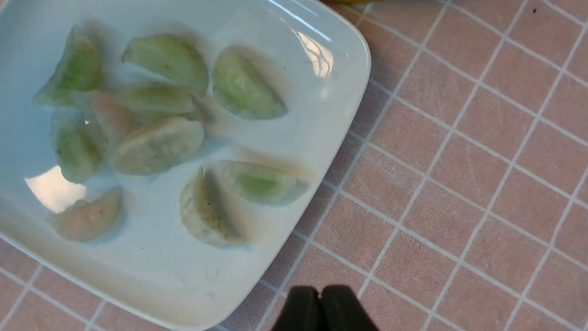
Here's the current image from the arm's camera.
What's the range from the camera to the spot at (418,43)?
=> 38.3cm.
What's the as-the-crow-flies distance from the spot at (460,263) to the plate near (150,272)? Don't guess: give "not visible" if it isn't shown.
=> 20.7cm.
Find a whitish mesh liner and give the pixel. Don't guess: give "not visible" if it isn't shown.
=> not visible
